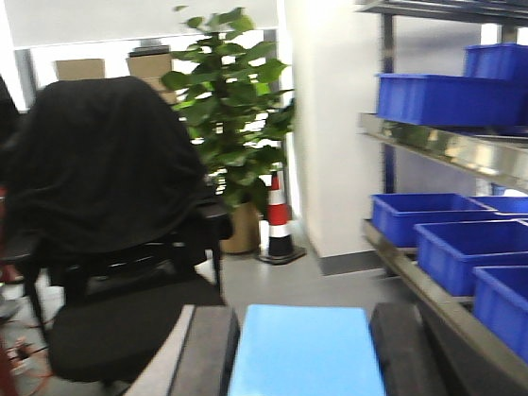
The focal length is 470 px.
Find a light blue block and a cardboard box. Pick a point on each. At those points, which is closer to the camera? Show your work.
Light blue block: pixel (307, 392), depth ≈ 8.2 cm
Cardboard box: pixel (89, 68), depth ≈ 257.9 cm
Depths: 8.2 < 257.9
Closer: light blue block
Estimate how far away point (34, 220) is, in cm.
149.9
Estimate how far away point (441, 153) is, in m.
1.504
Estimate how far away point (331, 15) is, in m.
2.131
